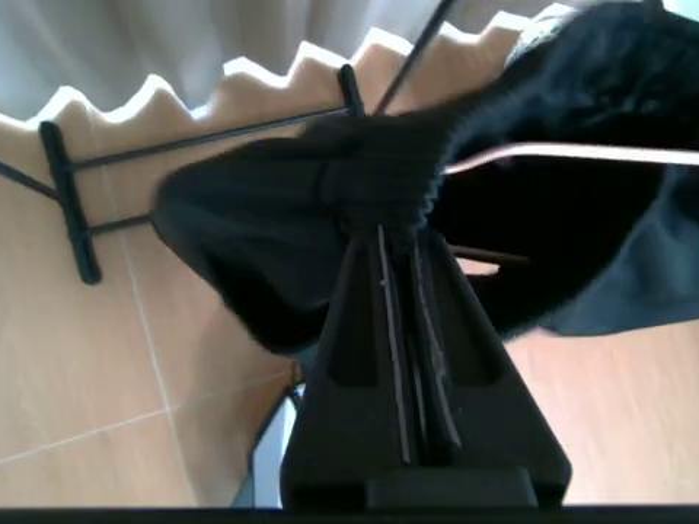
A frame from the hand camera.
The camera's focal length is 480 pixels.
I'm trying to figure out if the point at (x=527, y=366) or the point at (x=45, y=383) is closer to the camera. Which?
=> point at (x=45, y=383)
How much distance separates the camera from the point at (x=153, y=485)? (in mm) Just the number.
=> 1108
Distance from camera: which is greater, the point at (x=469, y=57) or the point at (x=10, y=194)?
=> point at (x=469, y=57)
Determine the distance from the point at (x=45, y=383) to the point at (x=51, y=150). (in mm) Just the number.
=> 563
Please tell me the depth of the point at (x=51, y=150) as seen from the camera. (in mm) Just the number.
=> 1180
